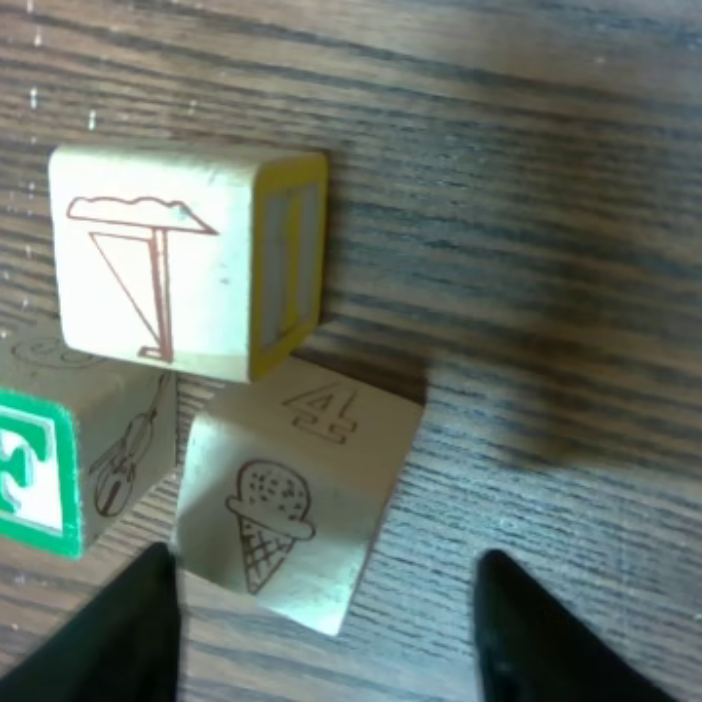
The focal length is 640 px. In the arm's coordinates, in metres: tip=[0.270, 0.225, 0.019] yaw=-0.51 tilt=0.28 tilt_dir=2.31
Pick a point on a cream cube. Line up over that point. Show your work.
Cream cube: pixel (303, 435)
Where the gripper would land: (342, 580)
Gap right in the image: about -0.007 m
Gap up in the image: about 0.021 m
Image right, in the arm's axes = (cos(yaw), sin(yaw)) = (cos(-0.51), sin(-0.51)) = (0.873, -0.488)
Image up, in the arm's axes = (-sin(yaw), cos(yaw)) = (0.488, 0.873)
Move = gap right * image right + gap up * image up = -0.007 * (0.873, -0.488) + 0.021 * (0.488, 0.873) = (0.004, 0.022) m
Goal = tip + move = (0.270, 0.225) + (0.004, 0.022) = (0.274, 0.247) m
Distance to move = sqrt(0.004^2 + 0.022^2) = 0.022 m
Lined up before the move (within 0.02 m)? 0.022 >= 0.02, so no
